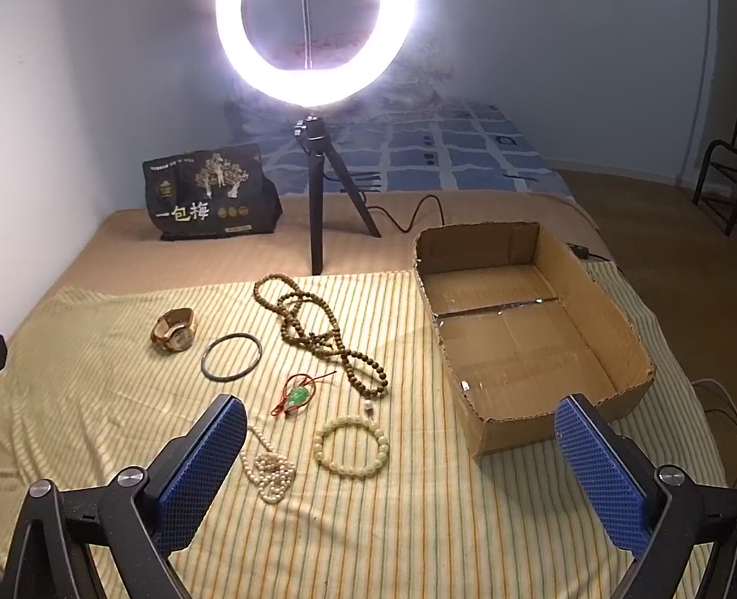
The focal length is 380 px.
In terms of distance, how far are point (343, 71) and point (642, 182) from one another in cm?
187.9

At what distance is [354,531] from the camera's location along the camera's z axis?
0.781 feet

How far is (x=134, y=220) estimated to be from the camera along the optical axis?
681mm

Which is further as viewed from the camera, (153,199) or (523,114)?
(523,114)

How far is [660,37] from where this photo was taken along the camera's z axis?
1027 mm

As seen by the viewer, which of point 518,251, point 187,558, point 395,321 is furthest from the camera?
point 518,251

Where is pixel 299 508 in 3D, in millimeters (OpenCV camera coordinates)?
(-56, 160, 254)

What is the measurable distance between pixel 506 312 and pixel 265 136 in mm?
1056

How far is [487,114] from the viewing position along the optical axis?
124.5 centimetres

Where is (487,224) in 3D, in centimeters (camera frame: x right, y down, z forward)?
(14.3, -9.1, 43.1)

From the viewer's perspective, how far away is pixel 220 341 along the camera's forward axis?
0.404m

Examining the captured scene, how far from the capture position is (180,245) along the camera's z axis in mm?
590

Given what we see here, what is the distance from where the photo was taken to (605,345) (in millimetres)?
314

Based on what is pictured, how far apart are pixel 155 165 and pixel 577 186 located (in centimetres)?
160.3

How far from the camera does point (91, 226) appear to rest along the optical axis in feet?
2.117

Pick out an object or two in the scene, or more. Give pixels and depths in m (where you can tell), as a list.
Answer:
- pearl strand (269, 472)
- cardboard box (614, 315): 0.302 m
- striped cloth (408, 554): 0.221 m

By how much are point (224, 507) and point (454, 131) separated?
111.0cm

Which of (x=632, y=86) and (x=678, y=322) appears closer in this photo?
(x=678, y=322)
